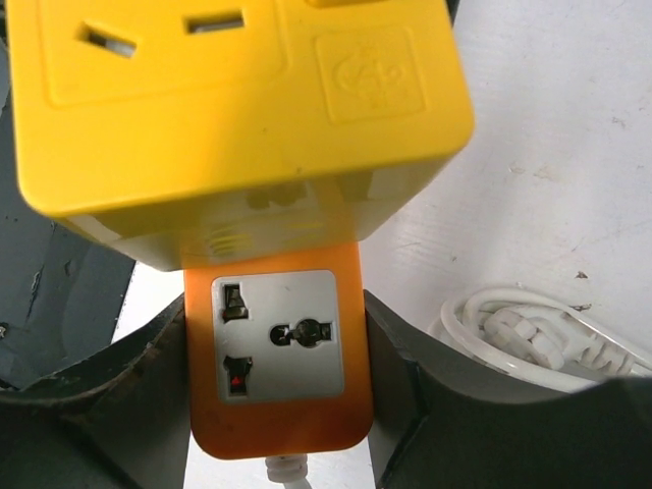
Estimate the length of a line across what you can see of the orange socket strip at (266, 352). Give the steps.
True size ≈ 4.8 cm
Edges: (189, 360), (367, 344)
Apparent size = √((367 − 189)² + (360 − 344)²) = 179 px
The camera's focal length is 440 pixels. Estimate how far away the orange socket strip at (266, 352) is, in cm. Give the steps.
Depth = focal length × true size ÷ apparent size = 440 × 4.8 ÷ 179 = 11.8 cm
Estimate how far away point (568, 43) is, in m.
0.22
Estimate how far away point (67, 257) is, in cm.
27.8
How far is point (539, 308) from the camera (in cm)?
21.8
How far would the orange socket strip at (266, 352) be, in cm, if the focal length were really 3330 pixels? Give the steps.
Depth = focal length × true size ÷ apparent size = 3330 × 4.8 ÷ 179 = 89.3 cm
